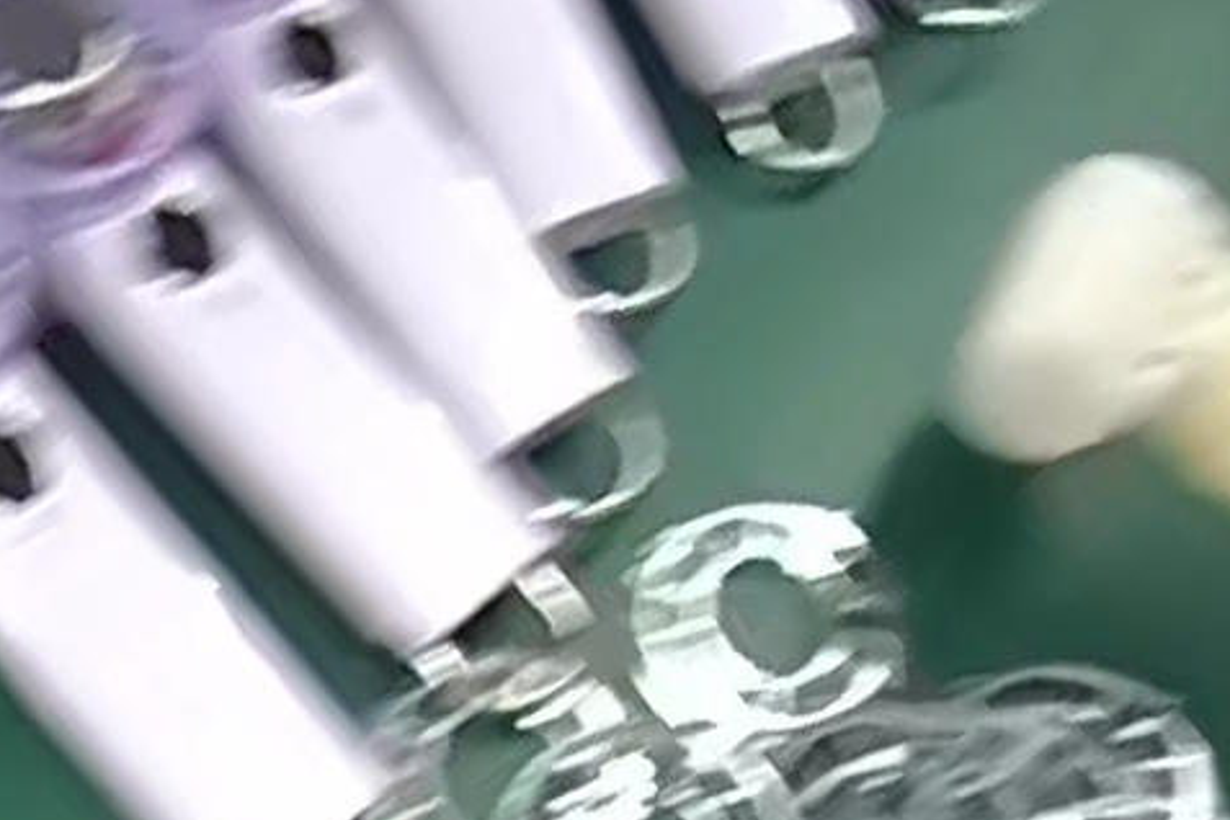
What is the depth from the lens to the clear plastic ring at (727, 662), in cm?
43.2
